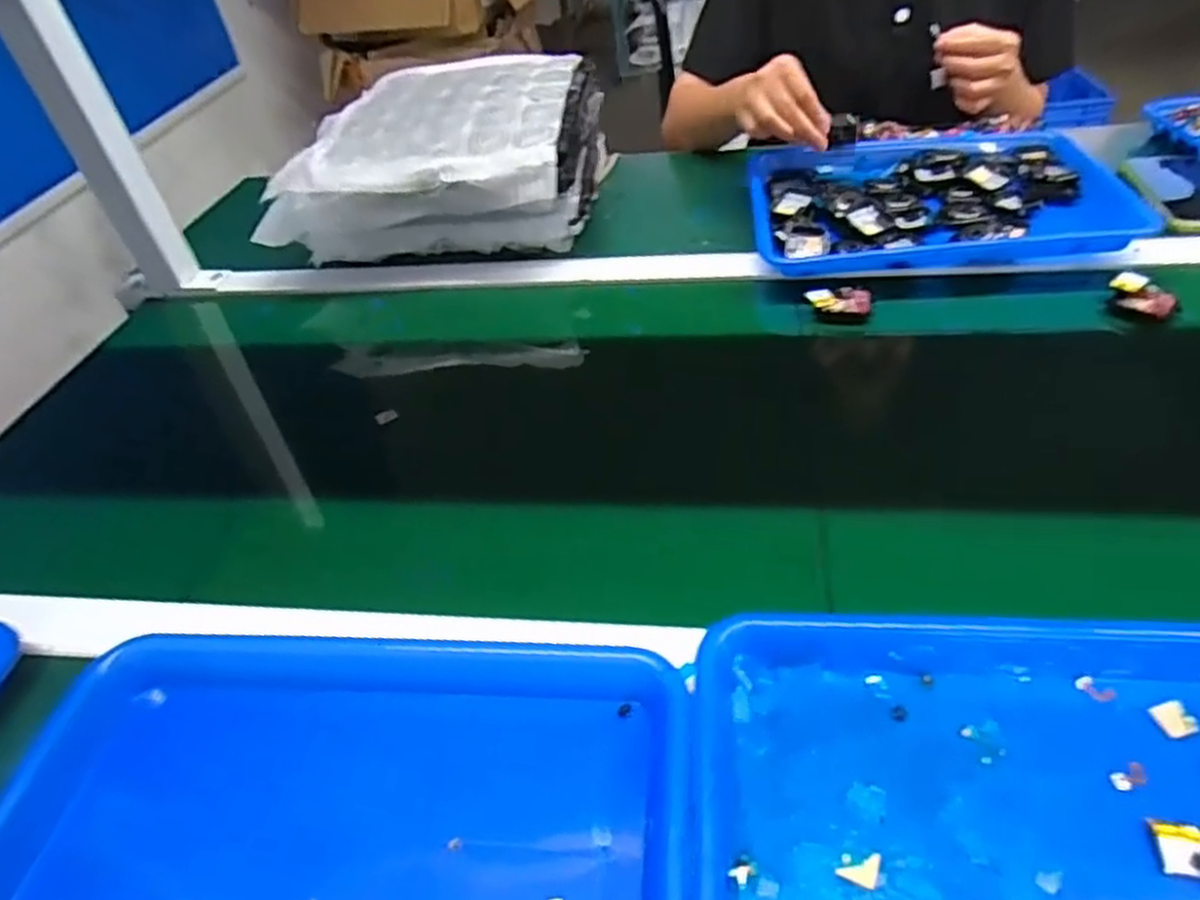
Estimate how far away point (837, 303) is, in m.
0.644
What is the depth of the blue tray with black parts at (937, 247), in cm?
72.2
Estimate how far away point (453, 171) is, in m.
0.780
